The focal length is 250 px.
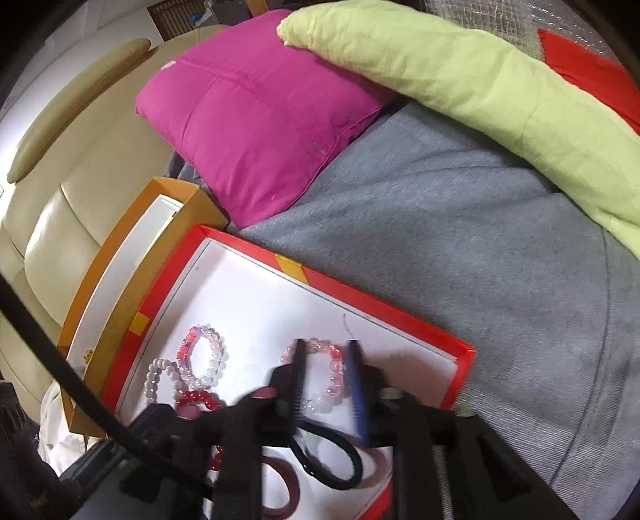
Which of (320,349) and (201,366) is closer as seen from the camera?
(320,349)

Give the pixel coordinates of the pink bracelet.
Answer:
(330, 360)

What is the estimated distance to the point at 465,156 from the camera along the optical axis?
20.2 centimetres

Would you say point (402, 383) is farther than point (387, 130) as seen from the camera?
No

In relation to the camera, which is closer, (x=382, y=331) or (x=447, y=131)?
(x=382, y=331)

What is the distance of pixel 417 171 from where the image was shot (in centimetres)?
20.7

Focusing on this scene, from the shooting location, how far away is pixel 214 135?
0.705ft

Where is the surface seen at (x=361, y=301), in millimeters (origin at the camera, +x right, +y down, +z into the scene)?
(21, 11, 136)

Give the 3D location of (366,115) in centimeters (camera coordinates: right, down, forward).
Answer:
(5.1, -20.0, 24.3)

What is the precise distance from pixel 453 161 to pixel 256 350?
9.88 inches

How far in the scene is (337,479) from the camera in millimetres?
106

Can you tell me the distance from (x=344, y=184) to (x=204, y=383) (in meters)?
0.218

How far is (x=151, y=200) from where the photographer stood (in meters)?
0.309

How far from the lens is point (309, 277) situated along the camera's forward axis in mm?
154

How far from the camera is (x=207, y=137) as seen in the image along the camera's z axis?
21.7cm

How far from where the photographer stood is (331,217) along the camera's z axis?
8.10 inches

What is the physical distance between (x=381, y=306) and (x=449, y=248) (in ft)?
0.272

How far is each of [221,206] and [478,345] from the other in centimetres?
27.4
